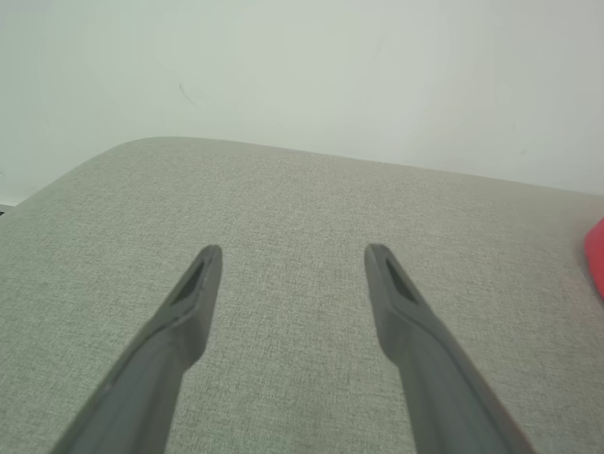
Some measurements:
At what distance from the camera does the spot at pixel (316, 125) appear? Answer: 0.624 meters
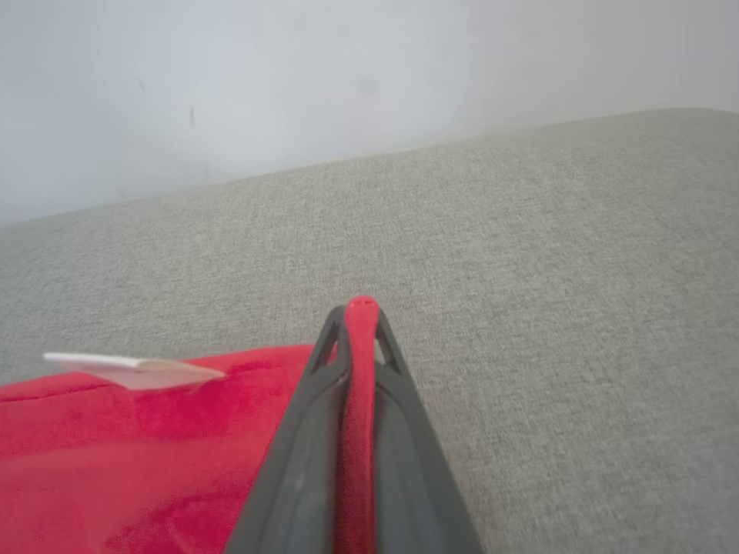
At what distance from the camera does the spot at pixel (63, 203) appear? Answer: 0.434 meters
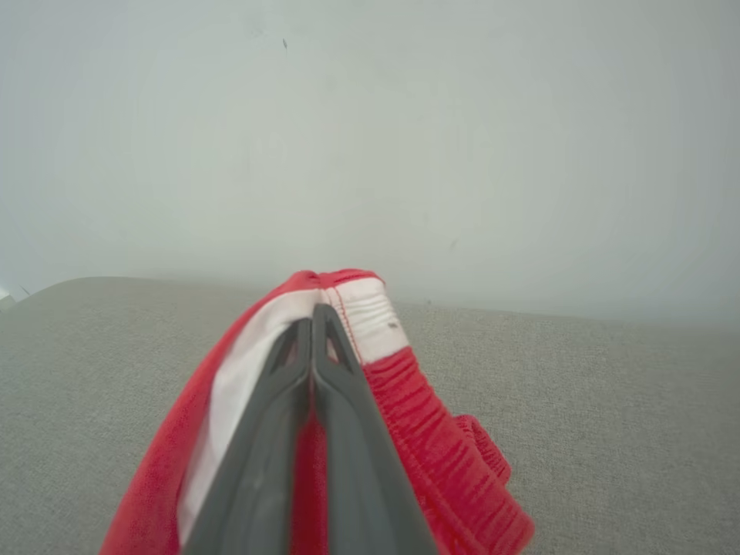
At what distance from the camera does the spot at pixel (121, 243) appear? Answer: 0.668 meters
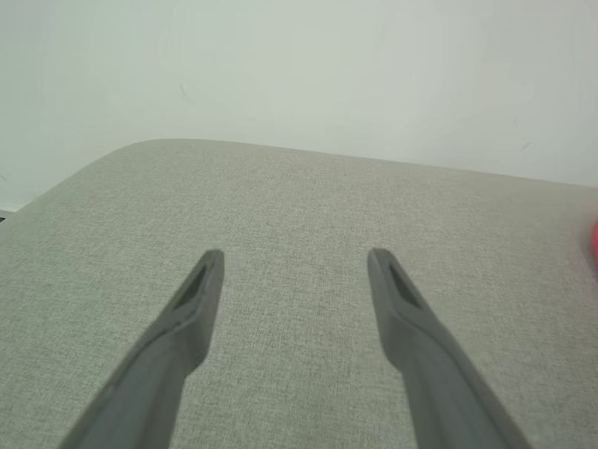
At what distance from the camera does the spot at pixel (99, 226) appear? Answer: 0.300 meters
